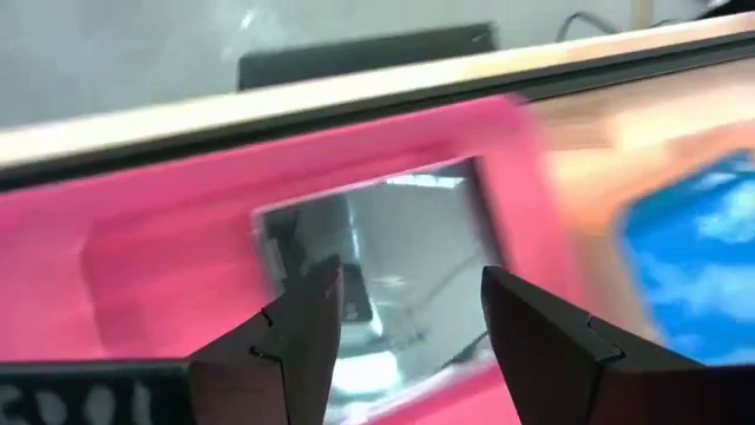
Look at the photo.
From the fingertips, how far forward (along the gripper axis) is the dark case at (389, 266)?
0.117 meters.
How far in front of the end effector tip, along its axis, is the blue case at (696, 249)?
0.140 meters.
Right or left: which way to slide the gripper toward the blue case at (696, 249)?
Right.
How far to the side of the end effector does the dark case at (389, 266) lie?
0.005 meters to the left.
Does the pink tray at (155, 249) lie on the left-hand or right-hand side of the gripper?
Left.
